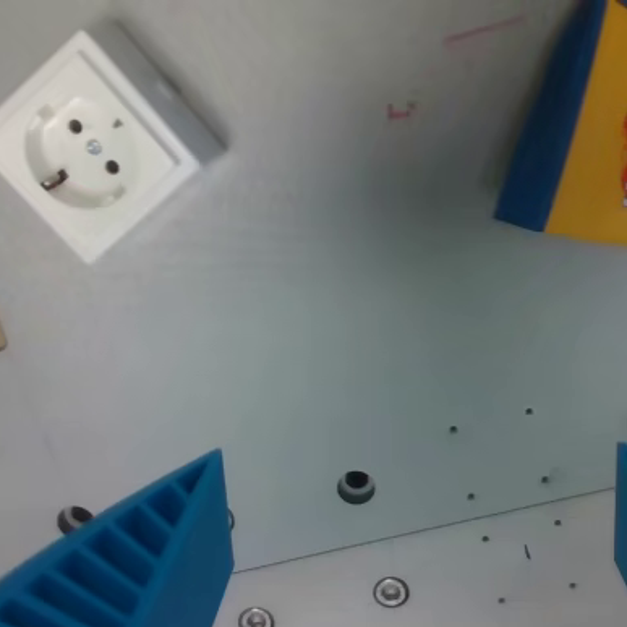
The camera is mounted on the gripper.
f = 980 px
[request] Estimate the white wall socket seen at (94, 141)'s real width, not how big it looks in the image. In mm, please. Tell me briefly.
[reply] Around 70 mm across.
[request] How much distance separates the camera from the white wall socket seen at (94, 141) in mm? Tell me briefly.
[reply] Depth: 368 mm.
